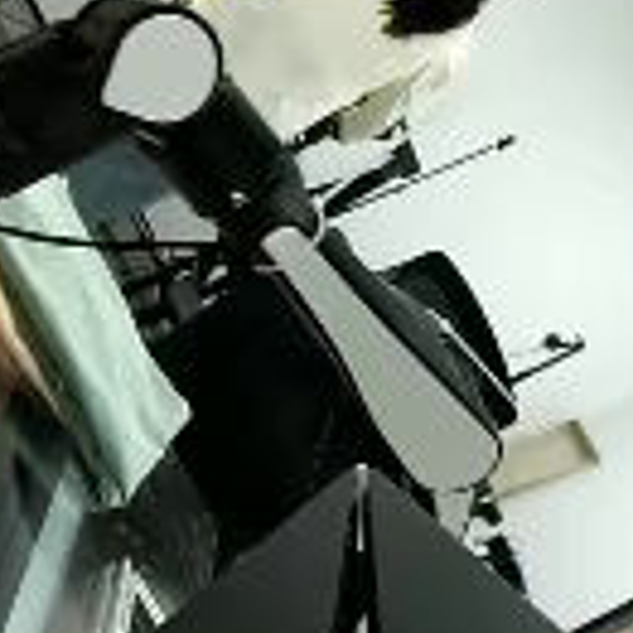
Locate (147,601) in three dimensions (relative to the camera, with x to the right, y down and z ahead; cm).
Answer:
(-14.6, 24.7, 100.7)

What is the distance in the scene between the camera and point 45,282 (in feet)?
3.19

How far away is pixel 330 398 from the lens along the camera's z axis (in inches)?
71.43

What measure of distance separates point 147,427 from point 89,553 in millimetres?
159

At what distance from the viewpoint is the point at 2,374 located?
0.94 meters

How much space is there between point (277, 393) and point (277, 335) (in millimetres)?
92

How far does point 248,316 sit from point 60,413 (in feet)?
2.85

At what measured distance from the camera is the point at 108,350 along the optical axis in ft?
3.43

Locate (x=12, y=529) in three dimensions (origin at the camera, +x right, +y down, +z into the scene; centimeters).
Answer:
(-21.9, 15.3, 83.9)

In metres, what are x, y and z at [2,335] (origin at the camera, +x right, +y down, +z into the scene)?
(-0.256, 0.016, 0.957)

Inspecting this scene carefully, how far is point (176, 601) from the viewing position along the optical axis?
1132 mm

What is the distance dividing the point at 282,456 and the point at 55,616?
0.98m

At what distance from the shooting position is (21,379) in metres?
0.97

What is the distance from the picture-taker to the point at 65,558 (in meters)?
0.91

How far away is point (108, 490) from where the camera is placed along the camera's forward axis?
1.03 metres

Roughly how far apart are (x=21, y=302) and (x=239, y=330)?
2.937 feet

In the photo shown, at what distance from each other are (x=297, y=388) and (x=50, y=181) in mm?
836

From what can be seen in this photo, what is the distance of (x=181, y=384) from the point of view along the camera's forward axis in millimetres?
1878
